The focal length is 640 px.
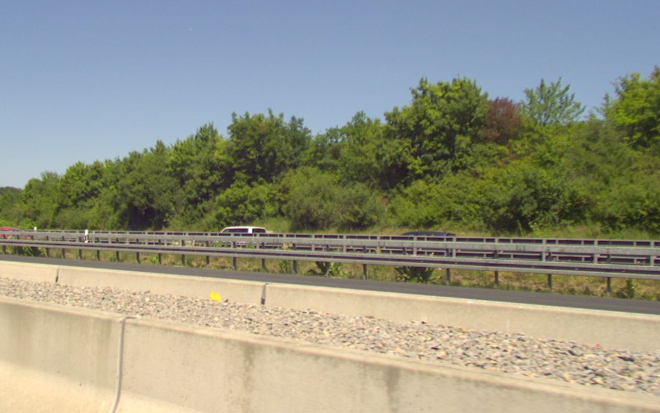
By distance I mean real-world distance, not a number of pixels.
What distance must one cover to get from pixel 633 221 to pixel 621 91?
13432 mm

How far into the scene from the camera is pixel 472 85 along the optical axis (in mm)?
52913

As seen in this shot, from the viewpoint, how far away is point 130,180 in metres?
71.0

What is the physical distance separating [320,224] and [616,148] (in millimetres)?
21375

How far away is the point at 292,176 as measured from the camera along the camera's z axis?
193ft

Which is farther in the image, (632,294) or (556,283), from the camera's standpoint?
(556,283)

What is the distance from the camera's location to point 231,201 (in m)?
59.9

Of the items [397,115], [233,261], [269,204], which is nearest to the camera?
[233,261]

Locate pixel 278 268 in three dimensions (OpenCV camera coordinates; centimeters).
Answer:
(-201, 232, 2453)

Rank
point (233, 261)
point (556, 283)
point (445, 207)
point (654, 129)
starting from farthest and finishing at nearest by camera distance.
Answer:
point (445, 207)
point (654, 129)
point (233, 261)
point (556, 283)

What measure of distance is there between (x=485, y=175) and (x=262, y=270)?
26.1 metres

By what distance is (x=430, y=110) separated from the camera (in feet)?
170

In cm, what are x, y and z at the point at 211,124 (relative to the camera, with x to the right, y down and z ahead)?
(-1354, -903, 7195)

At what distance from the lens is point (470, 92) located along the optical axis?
168 feet

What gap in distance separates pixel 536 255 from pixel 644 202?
2127 centimetres

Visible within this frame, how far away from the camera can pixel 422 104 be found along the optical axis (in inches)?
2051

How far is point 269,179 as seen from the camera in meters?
60.8

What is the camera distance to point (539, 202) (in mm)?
41873

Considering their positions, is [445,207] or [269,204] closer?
[445,207]

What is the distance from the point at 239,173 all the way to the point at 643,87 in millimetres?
33668

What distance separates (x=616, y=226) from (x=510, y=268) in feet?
78.4

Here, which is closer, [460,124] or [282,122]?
[460,124]

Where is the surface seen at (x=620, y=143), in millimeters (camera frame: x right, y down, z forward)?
(17313, -3755, 42953)
